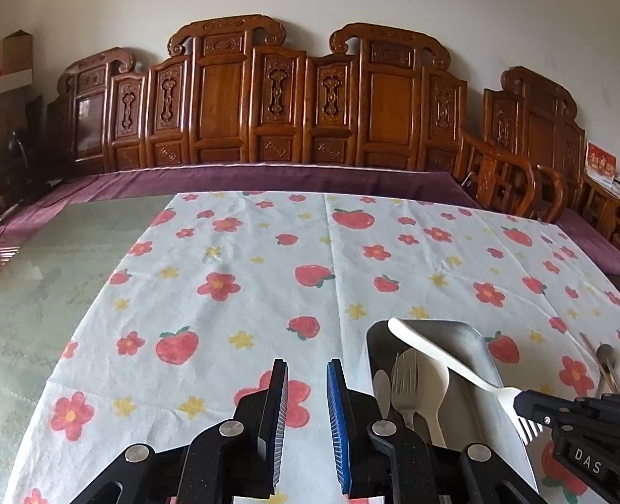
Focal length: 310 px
[request] In terms of distance to the camera, which is greater: point [153, 312] or point [156, 85]? Answer in JSON.
[reply] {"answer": "point [156, 85]"}
[request] Guess how far point [186, 165] is from the lens. Give it in m. Answer in JSON.
[reply] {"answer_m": 1.23}
[request] Could you tell me how far apart point [186, 165] and point [153, 312] really are in m? Answer in JSON.
[reply] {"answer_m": 1.04}
[request] How far does point [291, 38] lie from the point of view of this shot in m? Answer in JSON.
[reply] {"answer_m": 1.11}
[request] From the camera, how far is point [453, 177] in m? Answer in JSON.
[reply] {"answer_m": 1.25}
